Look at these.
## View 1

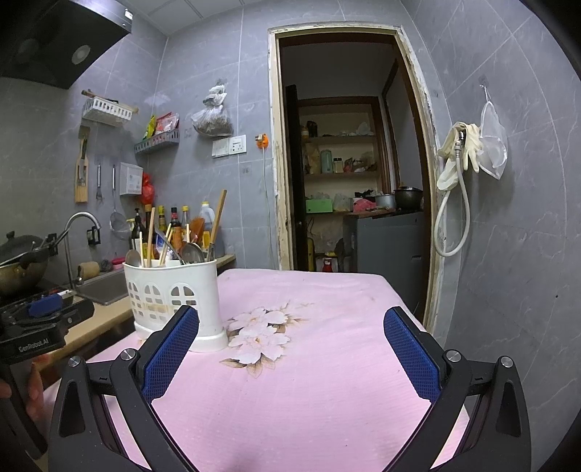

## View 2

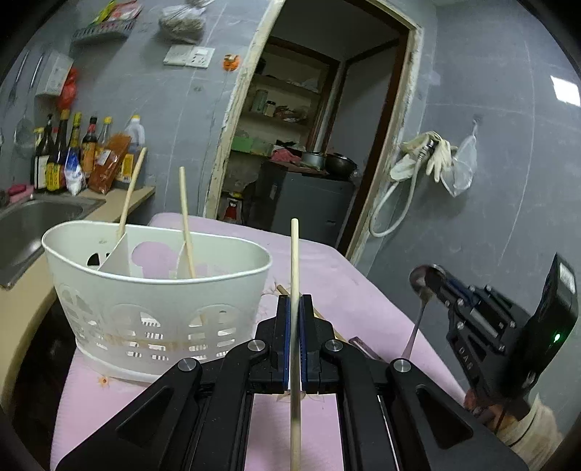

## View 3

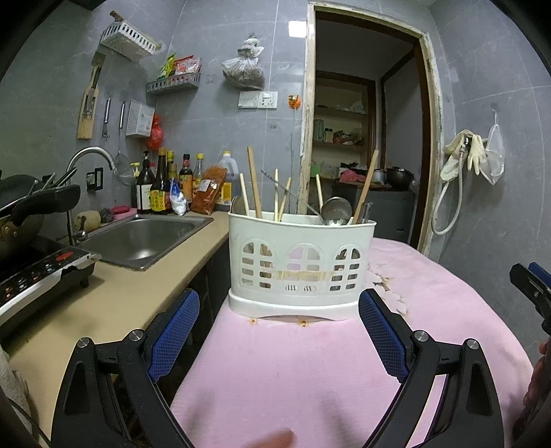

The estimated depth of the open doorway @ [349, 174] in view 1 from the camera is 2.052m.
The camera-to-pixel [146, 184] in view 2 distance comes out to 0.665m.
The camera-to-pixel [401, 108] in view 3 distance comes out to 1.353m.
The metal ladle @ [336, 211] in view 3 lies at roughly 0.271m from the camera.
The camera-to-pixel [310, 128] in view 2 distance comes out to 1.955m.
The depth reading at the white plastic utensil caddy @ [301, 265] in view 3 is 0.235m.
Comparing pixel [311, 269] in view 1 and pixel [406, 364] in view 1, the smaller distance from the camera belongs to pixel [406, 364] in view 1.
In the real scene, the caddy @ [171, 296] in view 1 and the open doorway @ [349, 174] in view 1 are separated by 2.068m, point to point.
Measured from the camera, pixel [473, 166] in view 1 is 0.529m away.
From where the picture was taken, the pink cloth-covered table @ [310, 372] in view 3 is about 0.172m away.
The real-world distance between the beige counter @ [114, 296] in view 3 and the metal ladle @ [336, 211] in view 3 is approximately 0.347m.
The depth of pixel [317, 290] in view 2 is 0.383m.
